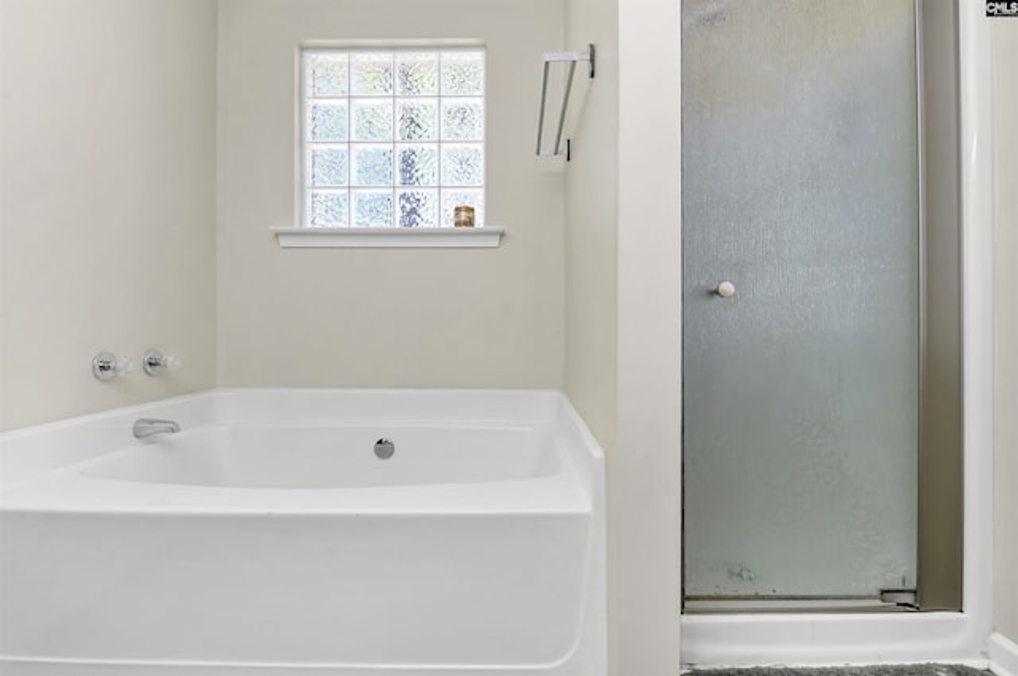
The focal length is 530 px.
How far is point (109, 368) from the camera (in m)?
1.36
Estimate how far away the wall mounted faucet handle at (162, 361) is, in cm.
152.7
